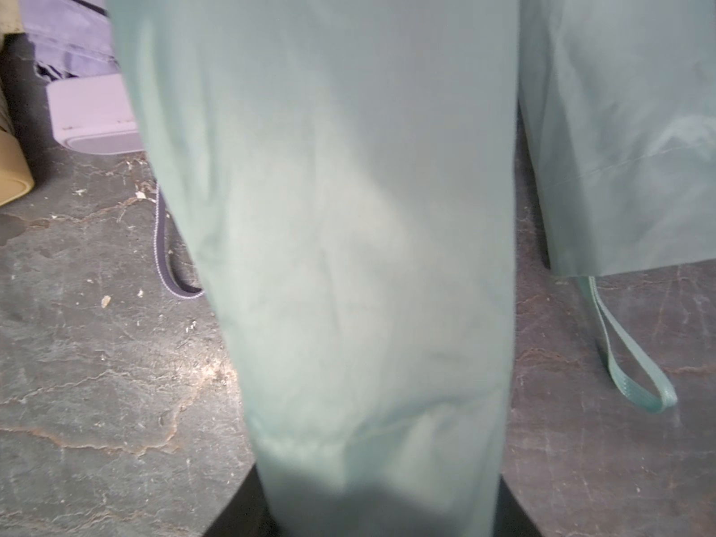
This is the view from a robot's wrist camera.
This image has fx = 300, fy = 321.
Operator: Looking at this photo, would you say pixel [598, 244] is nearer to the camera than pixel [148, 494]? Write 1 for yes and 0 for no.
Robot: 1
Operator: How far back from the lens is pixel [571, 268] (metres)?
Robot: 0.127
Operator: For this image, determine the depth of pixel [64, 95]. Measure in metres.
Robot: 0.131
Operator: How far from the camera would you say pixel [594, 351] is (metres)?
Robot: 0.147
Operator: What depth does the camera see pixel [562, 390] at (metres)?
Robot: 0.149
Operator: Pixel [571, 268] to pixel [562, 390], how far (metres)?
Robot: 0.062
